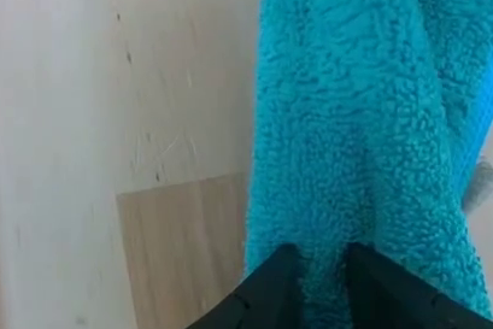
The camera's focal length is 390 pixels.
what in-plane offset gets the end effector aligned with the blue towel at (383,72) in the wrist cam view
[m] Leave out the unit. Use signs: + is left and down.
-0.016, -0.049

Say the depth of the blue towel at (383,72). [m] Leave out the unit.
0.103

